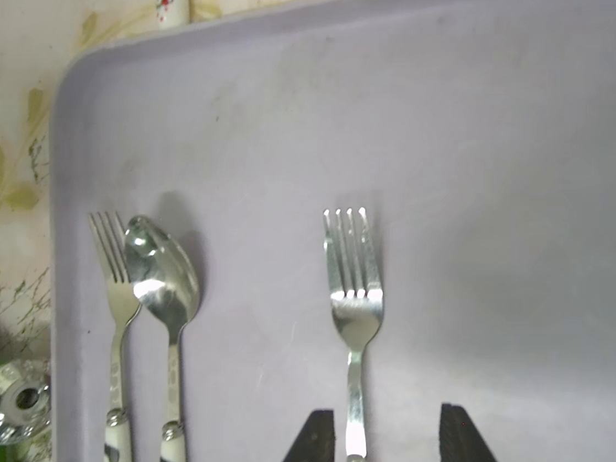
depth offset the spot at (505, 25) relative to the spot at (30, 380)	-9.7 cm
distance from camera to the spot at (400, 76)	14.9 cm
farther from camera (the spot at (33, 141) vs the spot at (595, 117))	The spot at (33, 141)
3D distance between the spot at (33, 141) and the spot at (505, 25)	27.0 cm
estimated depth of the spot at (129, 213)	21.9 cm
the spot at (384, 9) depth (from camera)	14.9 cm
